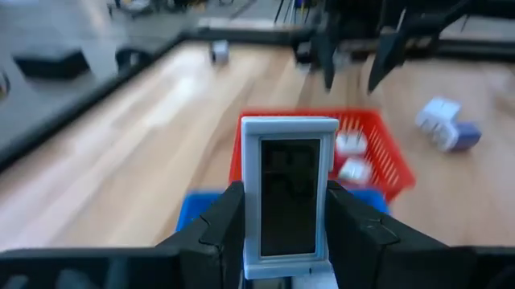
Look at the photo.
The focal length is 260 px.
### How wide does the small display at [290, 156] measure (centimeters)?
2.1 cm.

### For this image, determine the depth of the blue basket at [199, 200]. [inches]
8.1 in.

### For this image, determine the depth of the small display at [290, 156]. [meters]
0.093 m.

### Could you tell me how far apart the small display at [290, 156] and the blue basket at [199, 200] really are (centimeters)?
13.3 cm.

